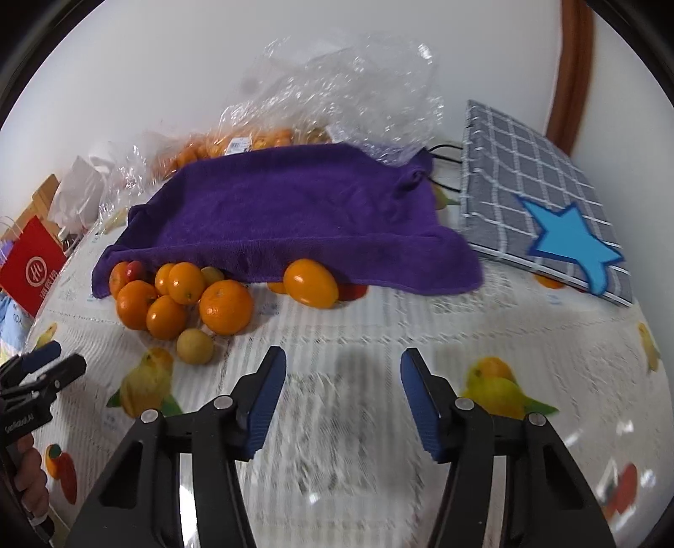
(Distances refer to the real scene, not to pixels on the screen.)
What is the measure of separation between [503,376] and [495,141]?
31.8cm

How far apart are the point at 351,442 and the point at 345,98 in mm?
416

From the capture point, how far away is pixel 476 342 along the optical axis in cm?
16.3

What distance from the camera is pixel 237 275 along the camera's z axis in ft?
0.666

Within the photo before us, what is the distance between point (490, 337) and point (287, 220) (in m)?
0.212

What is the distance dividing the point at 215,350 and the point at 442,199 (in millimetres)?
285

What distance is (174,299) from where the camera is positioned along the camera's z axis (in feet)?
0.532

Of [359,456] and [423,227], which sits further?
[423,227]

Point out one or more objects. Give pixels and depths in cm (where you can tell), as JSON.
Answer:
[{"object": "towel", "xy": [294, 210], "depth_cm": 26.2}, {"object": "blue star", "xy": [567, 235]}]

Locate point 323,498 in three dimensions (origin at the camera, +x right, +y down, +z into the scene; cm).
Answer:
(-1.0, 11.4, 10.5)

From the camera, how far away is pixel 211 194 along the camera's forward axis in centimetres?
30.6

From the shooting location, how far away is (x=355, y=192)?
27.5 cm

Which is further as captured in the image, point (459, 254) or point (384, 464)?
point (459, 254)

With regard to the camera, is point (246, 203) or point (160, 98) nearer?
point (246, 203)

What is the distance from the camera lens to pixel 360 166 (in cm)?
30.7

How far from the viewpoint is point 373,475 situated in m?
0.113

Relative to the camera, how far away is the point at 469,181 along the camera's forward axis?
259 millimetres

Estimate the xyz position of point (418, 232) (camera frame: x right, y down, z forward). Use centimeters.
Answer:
(6.1, -4.3, 19.6)
